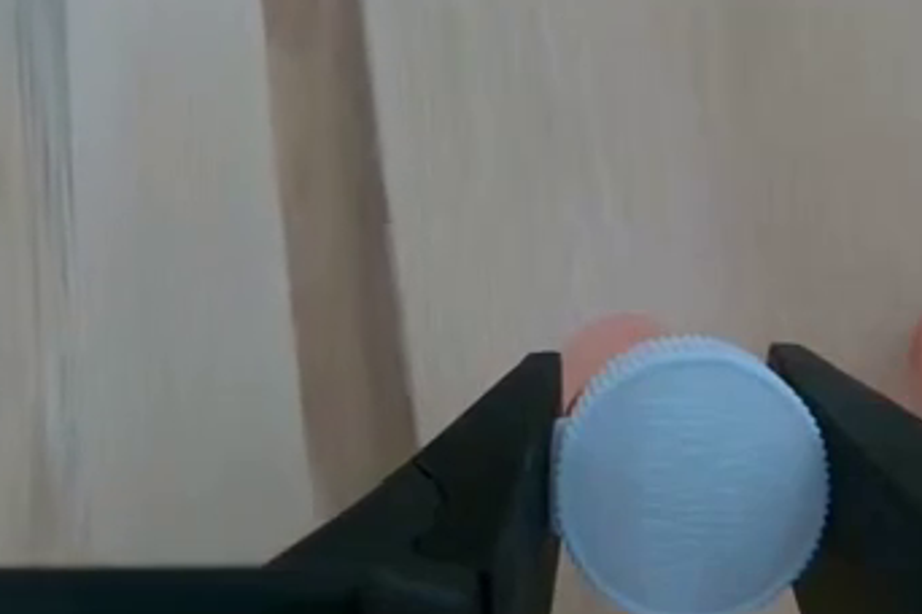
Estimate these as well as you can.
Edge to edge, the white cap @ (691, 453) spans 2.6 centimetres.
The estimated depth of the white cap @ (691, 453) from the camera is 8.2 centimetres.
